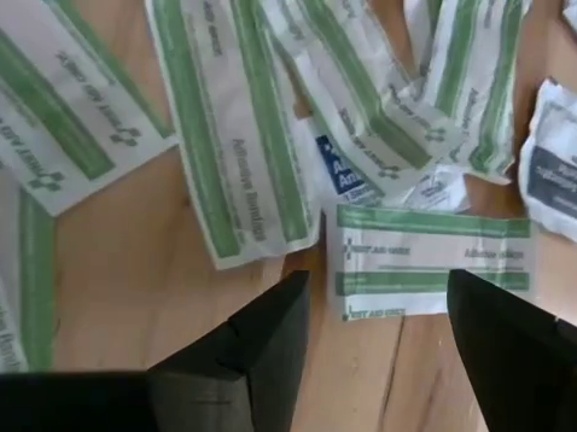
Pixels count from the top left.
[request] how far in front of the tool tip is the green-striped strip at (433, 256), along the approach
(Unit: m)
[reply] 0.026 meters
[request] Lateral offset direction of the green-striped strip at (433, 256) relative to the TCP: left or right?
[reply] right
